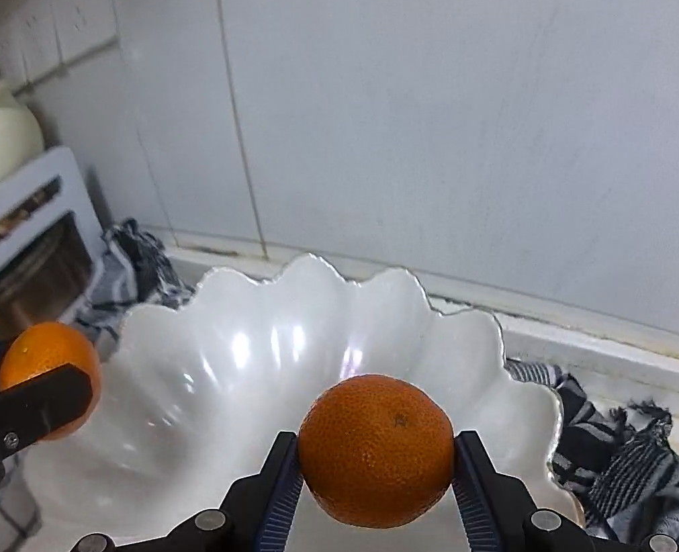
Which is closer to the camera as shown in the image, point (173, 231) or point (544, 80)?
point (544, 80)

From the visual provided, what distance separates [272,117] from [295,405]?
18.5 cm

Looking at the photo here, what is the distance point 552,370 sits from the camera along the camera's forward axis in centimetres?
24.1

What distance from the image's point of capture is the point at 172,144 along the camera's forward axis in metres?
0.299

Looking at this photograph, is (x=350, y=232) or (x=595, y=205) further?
(x=350, y=232)

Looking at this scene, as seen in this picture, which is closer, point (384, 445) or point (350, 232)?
point (384, 445)

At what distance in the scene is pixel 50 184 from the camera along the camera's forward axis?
306 mm

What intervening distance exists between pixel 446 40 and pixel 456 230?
4.47 inches

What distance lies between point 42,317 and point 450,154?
38.3cm

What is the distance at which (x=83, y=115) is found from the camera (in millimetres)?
320

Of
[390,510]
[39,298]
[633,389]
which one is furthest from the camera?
[39,298]

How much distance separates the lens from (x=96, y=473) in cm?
19.7

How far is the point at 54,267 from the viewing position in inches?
13.12

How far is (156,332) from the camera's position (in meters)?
0.253

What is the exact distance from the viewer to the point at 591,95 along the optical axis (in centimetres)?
16.0

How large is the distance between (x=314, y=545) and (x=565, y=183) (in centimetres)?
23.5

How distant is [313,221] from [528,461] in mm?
204

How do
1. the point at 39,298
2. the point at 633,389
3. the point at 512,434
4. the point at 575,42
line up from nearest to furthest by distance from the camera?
the point at 575,42, the point at 512,434, the point at 633,389, the point at 39,298

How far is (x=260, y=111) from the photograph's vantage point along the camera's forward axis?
0.250 meters

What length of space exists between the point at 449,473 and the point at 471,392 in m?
0.126

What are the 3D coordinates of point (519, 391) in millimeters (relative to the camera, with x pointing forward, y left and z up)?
(189, -91, -57)

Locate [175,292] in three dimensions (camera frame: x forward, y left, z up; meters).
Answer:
(0.336, 0.141, -0.011)

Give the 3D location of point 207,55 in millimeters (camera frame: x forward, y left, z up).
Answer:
(238, 89, 148)
